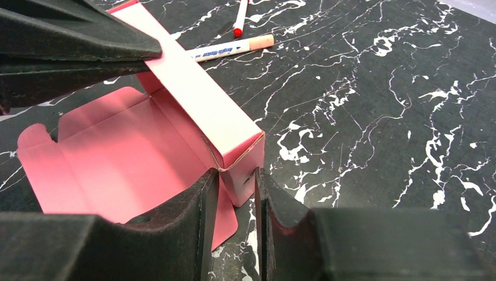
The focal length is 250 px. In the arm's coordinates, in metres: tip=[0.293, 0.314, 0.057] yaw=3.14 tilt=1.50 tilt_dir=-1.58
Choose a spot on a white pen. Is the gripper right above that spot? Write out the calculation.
White pen: at (207, 52)
Going straight down, the gripper lands at: (235, 173)
Gap right in the picture ≈ -0.030 m
Gap up in the picture ≈ 0.154 m
Picture right, in the arm's axes = (cos(yaw), sin(yaw)) = (cos(3.14), sin(3.14)) = (-1.000, 0.002)
Picture up, in the arm's axes = (-sin(yaw), cos(yaw)) = (-0.002, -1.000)
Move = gap right × picture right + gap up × picture up = -0.030 × (-1.000, 0.002) + 0.154 × (-0.002, -1.000) = (0.030, -0.154) m
New position = tip + move = (0.293, 0.314) + (0.030, -0.154) = (0.323, 0.160) m
Distance to move = √(0.030² + (-0.154)²) = 0.157 m
Lined up (within 0.02 m)? 0.157 ≥ 0.02, so no
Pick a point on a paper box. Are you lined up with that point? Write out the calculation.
Paper box: at (141, 141)
Going straight down, the gripper lands at: (235, 173)
Gap right in the picture ≈ -0.075 m
Gap up in the picture ≈ 0.047 m
Picture right, in the arm's axes = (cos(yaw), sin(yaw)) = (cos(3.14), sin(3.14)) = (-1.000, 0.002)
Picture up, in the arm's axes = (-sin(yaw), cos(yaw)) = (-0.002, -1.000)
Move = gap right × picture right + gap up × picture up = -0.075 × (-1.000, 0.002) + 0.047 × (-0.002, -1.000) = (0.075, -0.047) m
New position = tip + move = (0.293, 0.314) + (0.075, -0.047) = (0.368, 0.267) m
Distance to move = √(0.075² + (-0.047)²) = 0.089 m
Lined up (within 0.02 m)? 0.089 ≥ 0.02, so no
